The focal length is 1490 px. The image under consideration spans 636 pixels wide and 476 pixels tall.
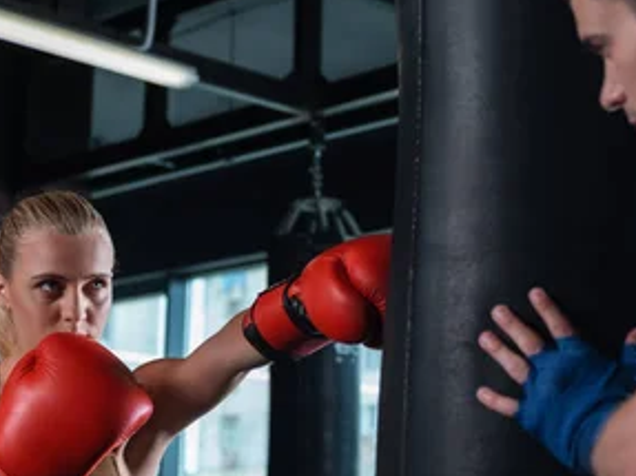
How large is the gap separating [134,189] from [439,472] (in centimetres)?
732

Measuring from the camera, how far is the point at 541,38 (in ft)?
4.81

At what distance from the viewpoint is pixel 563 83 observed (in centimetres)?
145

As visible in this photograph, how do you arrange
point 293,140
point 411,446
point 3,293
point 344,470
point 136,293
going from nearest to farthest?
point 411,446 < point 3,293 < point 344,470 < point 293,140 < point 136,293

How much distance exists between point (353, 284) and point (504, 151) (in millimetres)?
659

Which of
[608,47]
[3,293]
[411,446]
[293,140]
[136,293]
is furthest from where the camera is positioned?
[136,293]

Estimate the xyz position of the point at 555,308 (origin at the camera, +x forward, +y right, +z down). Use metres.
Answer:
(1.35, 0.22, 0.06)

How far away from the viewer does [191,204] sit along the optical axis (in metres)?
8.40

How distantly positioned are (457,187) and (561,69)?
154 millimetres

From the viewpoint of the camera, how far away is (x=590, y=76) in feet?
4.77

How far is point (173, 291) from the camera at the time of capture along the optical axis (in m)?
8.57

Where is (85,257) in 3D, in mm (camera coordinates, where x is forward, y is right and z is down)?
(2426, -372, 32)

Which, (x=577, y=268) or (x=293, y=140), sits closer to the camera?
(x=577, y=268)

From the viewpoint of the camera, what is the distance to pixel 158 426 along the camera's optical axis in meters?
2.47

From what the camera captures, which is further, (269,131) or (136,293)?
(136,293)

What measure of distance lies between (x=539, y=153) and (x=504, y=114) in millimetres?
56

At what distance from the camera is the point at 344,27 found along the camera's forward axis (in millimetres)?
7345

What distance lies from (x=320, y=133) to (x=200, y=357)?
11.9ft

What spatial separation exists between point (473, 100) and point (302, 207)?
4364 mm

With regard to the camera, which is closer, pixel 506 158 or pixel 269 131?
pixel 506 158

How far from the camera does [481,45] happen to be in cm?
149

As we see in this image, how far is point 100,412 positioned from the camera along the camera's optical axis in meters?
2.07

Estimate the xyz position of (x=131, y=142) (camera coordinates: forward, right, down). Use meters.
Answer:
(6.99, -0.86, -0.44)
